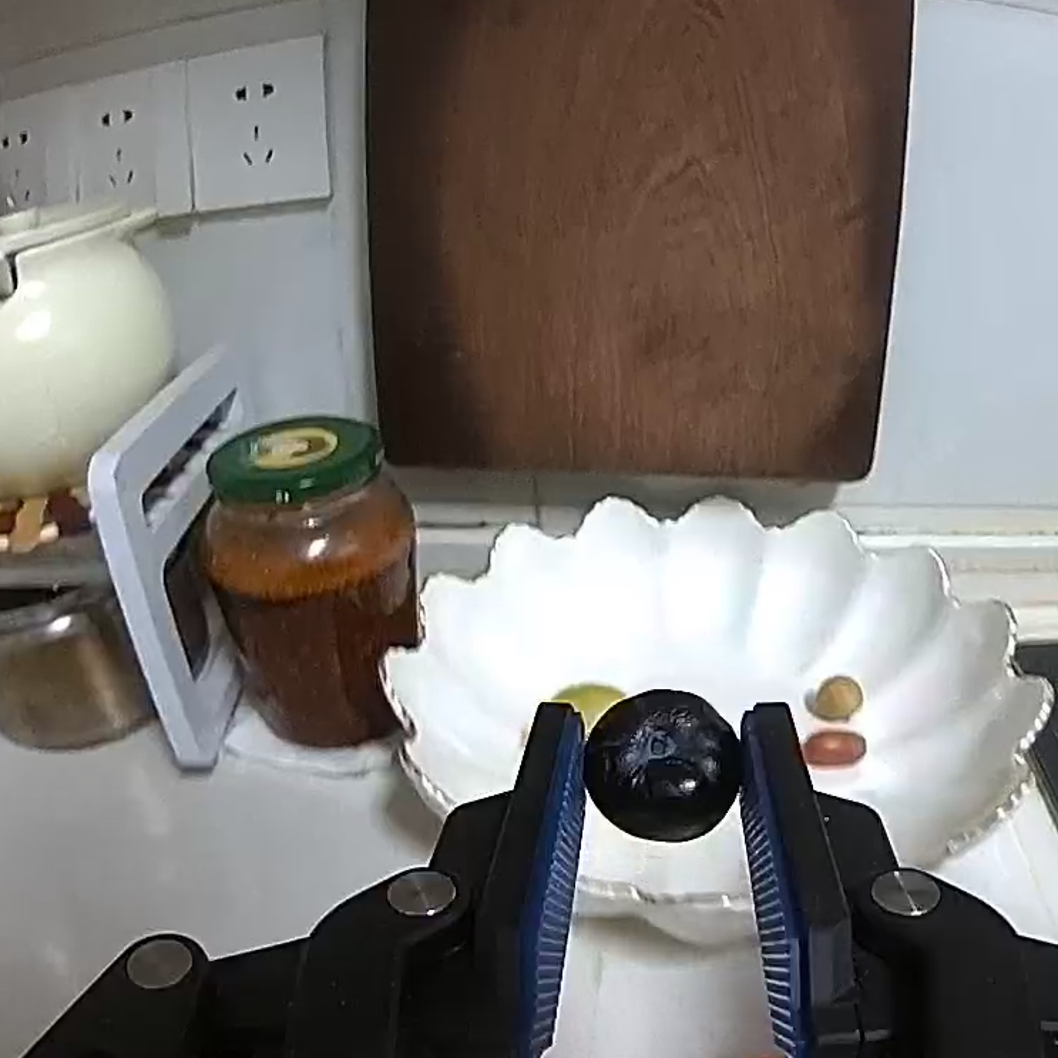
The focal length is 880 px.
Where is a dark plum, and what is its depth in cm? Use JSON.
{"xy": [665, 766], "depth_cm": 11.3}
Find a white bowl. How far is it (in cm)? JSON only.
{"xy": [744, 578], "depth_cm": 49.1}
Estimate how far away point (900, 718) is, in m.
0.411
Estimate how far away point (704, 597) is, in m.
0.489
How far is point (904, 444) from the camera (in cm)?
50.0
